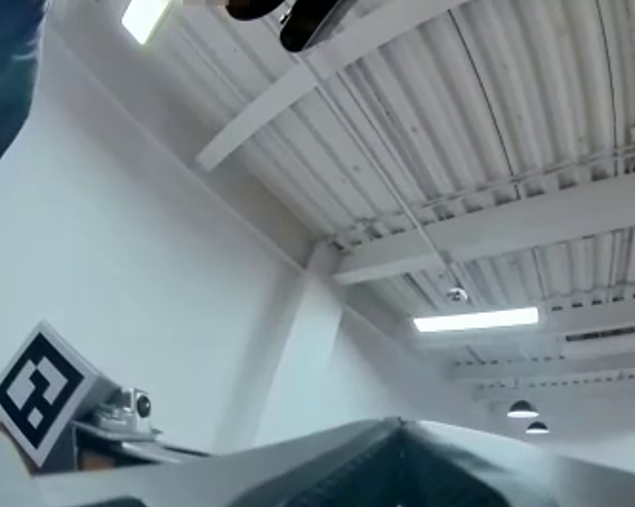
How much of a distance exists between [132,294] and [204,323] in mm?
576

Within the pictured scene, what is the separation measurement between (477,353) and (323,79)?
14.653 ft

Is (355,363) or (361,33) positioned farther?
(355,363)

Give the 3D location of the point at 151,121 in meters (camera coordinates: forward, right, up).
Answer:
(2.158, -1.335, 1.019)

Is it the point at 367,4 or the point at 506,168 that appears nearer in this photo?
the point at 367,4

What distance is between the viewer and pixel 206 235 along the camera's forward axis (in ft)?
7.91

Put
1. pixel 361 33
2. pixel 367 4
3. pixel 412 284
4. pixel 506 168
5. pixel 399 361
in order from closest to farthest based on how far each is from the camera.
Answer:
pixel 361 33, pixel 367 4, pixel 506 168, pixel 412 284, pixel 399 361

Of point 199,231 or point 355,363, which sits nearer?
point 199,231

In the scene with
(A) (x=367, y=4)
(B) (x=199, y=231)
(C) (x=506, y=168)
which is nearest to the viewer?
(A) (x=367, y=4)

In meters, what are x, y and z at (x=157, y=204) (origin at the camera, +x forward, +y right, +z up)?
(2.187, -1.225, 0.369)

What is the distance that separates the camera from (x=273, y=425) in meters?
2.13

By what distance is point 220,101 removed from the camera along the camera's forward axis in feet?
7.06

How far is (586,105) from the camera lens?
1.13 meters

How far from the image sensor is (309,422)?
2.39 m

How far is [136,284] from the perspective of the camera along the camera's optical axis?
2.00 m

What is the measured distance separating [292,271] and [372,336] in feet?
4.78

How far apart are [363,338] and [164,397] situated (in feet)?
7.46

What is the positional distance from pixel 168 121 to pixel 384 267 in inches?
85.63

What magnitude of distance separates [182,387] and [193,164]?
169.7 cm

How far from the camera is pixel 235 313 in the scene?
2453 millimetres

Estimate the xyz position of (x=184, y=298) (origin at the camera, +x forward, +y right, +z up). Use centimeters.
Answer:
(220.4, -102.2, -32.4)

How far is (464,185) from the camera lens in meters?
1.95

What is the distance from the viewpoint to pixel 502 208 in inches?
73.90
